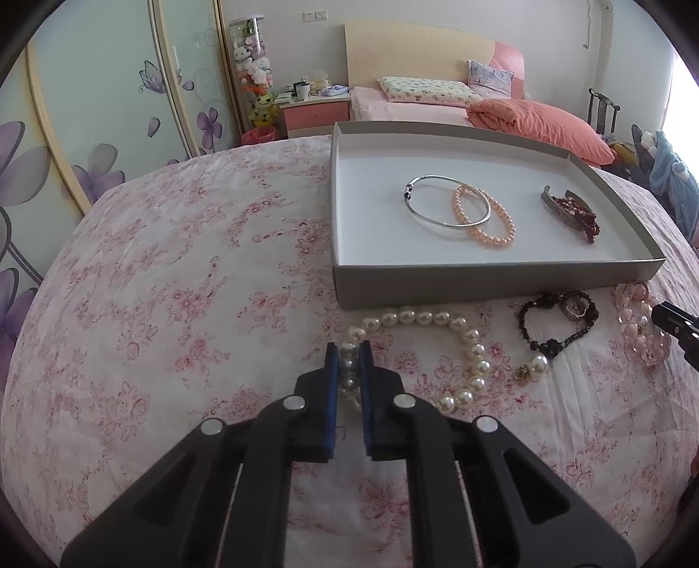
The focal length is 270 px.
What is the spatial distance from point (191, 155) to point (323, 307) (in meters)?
1.476

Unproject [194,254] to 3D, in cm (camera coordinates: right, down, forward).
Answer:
(-11.8, -2.4, 18.0)

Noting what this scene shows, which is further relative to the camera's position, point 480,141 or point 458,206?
point 480,141

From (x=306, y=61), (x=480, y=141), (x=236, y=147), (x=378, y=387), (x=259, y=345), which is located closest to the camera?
(x=378, y=387)

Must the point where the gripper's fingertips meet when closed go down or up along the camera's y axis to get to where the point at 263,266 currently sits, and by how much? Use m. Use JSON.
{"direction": "up", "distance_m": 0.047}

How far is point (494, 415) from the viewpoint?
4.10 inches

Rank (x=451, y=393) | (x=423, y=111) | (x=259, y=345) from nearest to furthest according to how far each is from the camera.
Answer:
(x=451, y=393) < (x=259, y=345) < (x=423, y=111)

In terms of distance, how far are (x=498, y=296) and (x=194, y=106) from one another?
1.667 m

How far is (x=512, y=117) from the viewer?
0.802 m

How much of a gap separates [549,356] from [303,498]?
5.70 inches

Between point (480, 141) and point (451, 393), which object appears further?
point (480, 141)

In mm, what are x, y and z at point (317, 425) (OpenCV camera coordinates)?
(-8, 39, 67)

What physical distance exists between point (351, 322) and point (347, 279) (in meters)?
0.028

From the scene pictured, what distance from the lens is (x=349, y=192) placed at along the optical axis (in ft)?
0.693

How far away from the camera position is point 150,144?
80.2 cm

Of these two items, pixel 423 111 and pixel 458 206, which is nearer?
pixel 458 206

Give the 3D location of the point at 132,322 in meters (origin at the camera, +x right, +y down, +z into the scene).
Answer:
(-0.153, 0.027, 0.143)

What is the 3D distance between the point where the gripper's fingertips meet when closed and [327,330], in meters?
0.018

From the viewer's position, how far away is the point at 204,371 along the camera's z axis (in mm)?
124

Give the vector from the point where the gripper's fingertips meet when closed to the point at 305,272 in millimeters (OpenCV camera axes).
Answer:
(-26, -42, 33)

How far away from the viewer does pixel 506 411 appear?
10.4 cm

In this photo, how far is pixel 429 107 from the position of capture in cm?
127.3

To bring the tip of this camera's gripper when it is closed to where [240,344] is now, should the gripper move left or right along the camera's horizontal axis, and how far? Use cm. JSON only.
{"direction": "left", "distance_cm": 5.8}

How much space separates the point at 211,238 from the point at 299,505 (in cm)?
18.9

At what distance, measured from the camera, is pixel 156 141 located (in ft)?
2.758

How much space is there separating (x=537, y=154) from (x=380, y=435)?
364 mm

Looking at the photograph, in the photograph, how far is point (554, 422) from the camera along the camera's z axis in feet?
0.311
